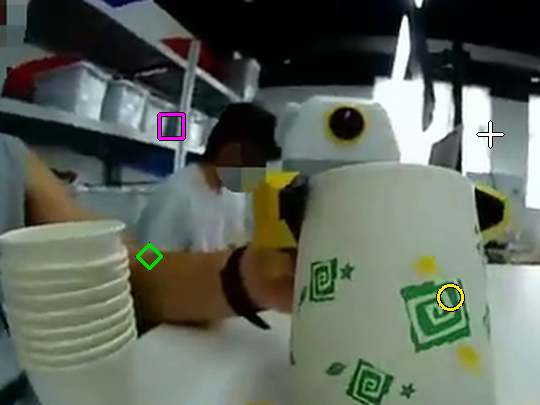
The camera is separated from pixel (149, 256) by 17.2 inches.
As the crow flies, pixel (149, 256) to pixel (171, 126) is 84.2 inches.
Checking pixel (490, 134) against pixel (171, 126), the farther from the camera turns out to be pixel (490, 134).
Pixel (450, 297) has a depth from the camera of 2.8 inches.
